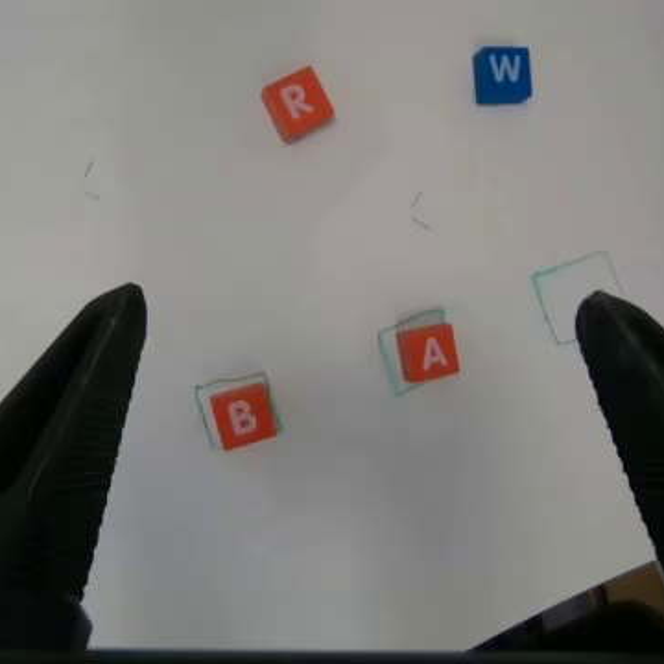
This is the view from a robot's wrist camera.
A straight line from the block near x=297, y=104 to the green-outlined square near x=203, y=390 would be 16.4 centimeters long.
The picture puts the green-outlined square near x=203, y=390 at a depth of 33.0 centimeters.
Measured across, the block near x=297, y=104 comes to 3.2 centimeters.
